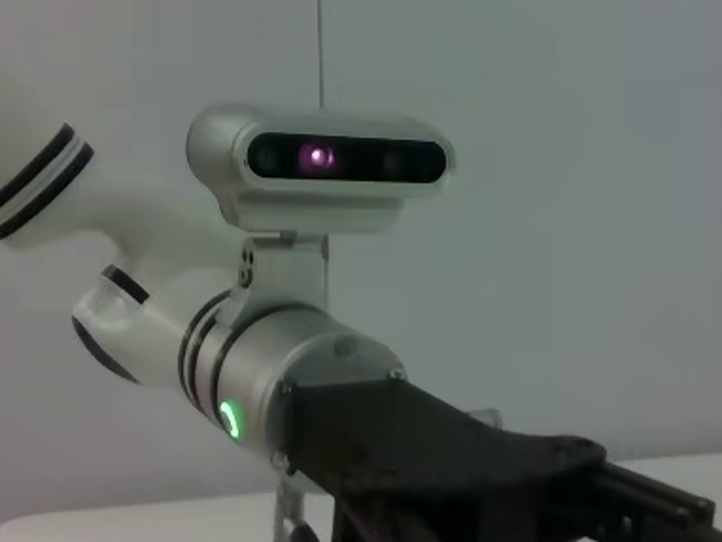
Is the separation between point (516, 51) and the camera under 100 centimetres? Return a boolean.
true

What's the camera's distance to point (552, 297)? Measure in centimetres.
It's roughly 81.5 centimetres from the lens.

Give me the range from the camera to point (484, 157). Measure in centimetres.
Roughly 78.9 centimetres from the viewpoint.

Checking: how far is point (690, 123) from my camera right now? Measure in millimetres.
809 millimetres, roughly.

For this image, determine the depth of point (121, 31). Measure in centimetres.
It's 73.9 centimetres away.

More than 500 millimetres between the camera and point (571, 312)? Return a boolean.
true

